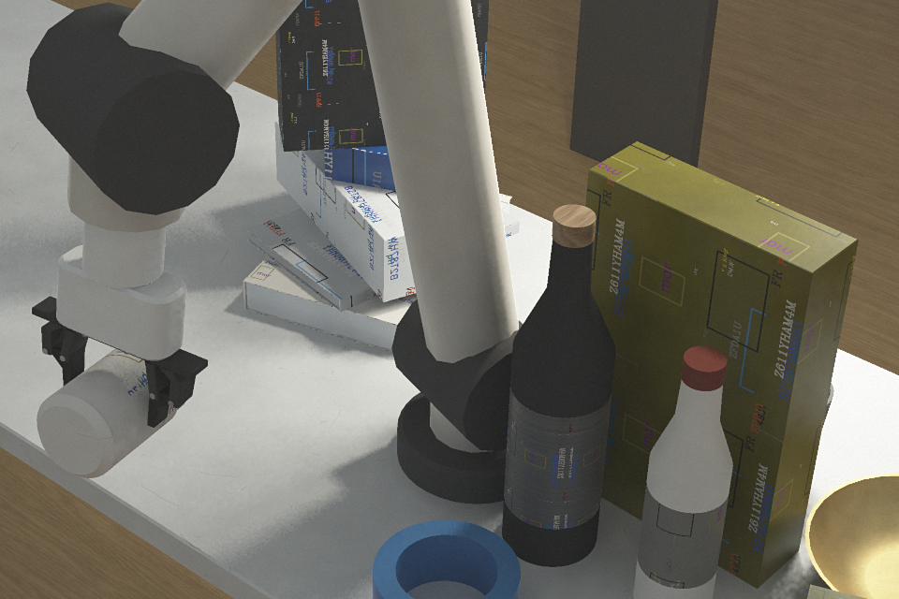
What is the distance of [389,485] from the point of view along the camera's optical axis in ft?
4.74

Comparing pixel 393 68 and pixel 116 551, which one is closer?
pixel 393 68

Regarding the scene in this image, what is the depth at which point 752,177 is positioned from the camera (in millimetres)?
3392

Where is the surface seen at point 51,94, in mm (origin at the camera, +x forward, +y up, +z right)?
(1101, 128, -250)

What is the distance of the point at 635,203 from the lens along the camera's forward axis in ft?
4.17

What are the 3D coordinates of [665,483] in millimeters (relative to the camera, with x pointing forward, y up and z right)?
(1251, -131, 154)

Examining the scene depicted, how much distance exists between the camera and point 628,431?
54.42 inches

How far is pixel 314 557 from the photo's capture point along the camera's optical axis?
4.509ft

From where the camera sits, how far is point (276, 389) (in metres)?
1.54

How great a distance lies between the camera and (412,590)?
4.422ft

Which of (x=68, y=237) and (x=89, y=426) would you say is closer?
(x=89, y=426)

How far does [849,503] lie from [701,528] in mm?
192

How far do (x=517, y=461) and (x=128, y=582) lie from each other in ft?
4.13

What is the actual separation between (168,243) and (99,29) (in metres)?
0.64

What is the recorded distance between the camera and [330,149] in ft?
5.25

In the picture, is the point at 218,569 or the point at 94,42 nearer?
the point at 94,42

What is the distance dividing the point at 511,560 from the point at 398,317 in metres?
0.34
